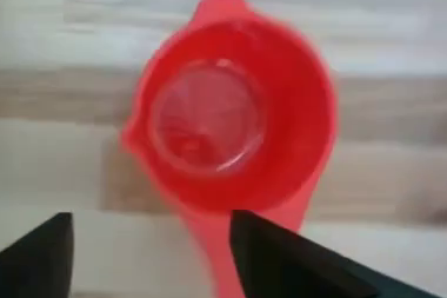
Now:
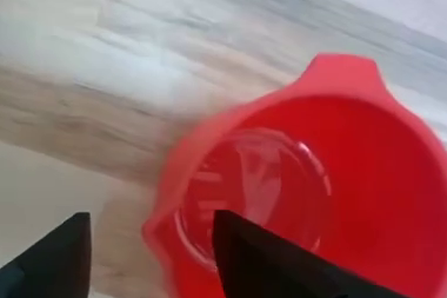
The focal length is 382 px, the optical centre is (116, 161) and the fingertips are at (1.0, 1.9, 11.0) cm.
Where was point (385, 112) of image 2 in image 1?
[255, 26]
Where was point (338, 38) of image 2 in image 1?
out of view
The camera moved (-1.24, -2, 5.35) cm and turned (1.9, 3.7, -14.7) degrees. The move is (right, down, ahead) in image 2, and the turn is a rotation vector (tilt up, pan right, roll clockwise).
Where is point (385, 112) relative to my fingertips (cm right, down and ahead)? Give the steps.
Same point in image 1: (255, 26)
Lens distortion: small
Without the rotation = (255, 26) rotated by (-1.9, -3.7, 14.7) degrees = (254, 78)
Disparity in x = 254 − 385 = -131 px
Pixels from centre = 254 − 116 = 138 px
Depth = (focal length × move right − pixels from centre × move ahead) / disparity = (382 × (-1.24) − 138 × 5.35) / (-131) = (-473.68 − 738.3) / (-131) = -1211.98 / (-131) = 9.3 cm
Right of the camera = (x − centre x) × depth / focal length = (385 − 116) × 9.3 / 382 = 6.5 cm
Down from the camera = (y − centre y) × depth / focal length = (112 − 161) × 9.3 / 382 = -1.2 cm
Offset = (right, down, depth) − fingertips = (6.5, -1.2, 9.3) − (1.0, 1.9, 11.0) = (5.5, -3.1, -1.7) cm
Would the fingertips close on that exact spot? no
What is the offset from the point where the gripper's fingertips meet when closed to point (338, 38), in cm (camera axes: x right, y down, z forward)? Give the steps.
Same point in image 1: out of view, so can't triangulate
Depth by eye ≈ 13.4 cm
Right of the camera = (x − centre x) × depth / focal length = (338 − 116) × 13.4 / 382 = 7.8 cm
Down from the camera = (y − centre y) × depth / focal length = (38 − 161) × 13.4 / 382 = -4.3 cm
Offset = (right, down, depth) − fingertips = (7.8, -4.3, 13.4) − (1.0, 1.9, 11.0) = (6.8, -6.2, 2.4) cm
Would the fingertips close on that exact spot? no
